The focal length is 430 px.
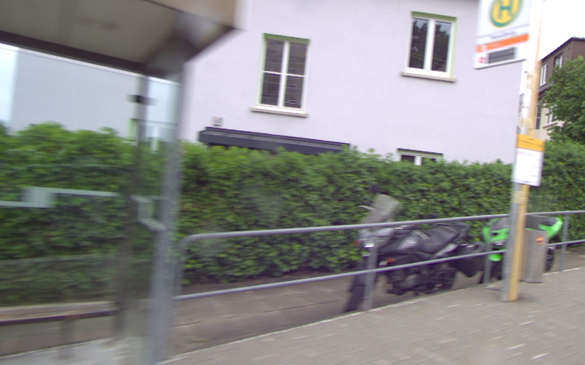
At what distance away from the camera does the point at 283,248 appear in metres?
6.63

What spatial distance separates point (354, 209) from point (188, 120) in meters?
4.46

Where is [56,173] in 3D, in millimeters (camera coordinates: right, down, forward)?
(-2741, -105, 5334)

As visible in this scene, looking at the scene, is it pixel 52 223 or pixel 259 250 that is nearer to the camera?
pixel 52 223

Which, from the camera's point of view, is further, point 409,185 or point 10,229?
point 409,185

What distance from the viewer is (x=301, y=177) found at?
6659mm

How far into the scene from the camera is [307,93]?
31.1ft

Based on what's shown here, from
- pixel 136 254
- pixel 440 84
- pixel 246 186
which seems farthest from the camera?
pixel 440 84

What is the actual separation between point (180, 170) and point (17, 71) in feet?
19.7

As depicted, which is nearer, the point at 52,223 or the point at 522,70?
the point at 522,70

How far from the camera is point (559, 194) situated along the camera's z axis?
378 inches

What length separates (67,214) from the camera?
5.44 metres

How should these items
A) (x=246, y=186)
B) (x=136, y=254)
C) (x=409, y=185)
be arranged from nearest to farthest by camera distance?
(x=136, y=254) < (x=246, y=186) < (x=409, y=185)

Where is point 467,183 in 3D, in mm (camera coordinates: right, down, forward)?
(3422, 23, 8088)

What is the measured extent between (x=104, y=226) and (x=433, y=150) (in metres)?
6.88

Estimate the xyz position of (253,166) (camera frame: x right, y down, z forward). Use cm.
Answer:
(-55, -22, 629)

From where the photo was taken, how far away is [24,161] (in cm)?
515

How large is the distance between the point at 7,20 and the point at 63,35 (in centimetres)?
34

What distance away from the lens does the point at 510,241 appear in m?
4.48

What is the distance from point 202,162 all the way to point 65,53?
260 cm

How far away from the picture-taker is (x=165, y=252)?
591 centimetres

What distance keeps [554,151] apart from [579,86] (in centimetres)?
782

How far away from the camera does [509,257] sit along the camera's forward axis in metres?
4.47
